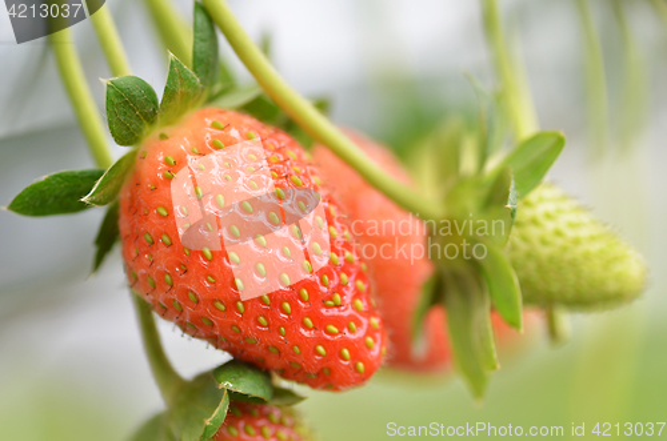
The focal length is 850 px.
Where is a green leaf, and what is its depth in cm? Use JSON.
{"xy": [470, 328], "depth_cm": 12.2}
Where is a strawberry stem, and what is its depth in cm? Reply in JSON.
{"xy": [80, 96], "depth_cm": 10.3}
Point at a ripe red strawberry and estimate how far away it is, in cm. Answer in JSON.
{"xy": [216, 279], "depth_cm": 9.5}
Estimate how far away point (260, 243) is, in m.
0.096
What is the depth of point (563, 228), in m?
0.124
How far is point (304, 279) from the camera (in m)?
0.097
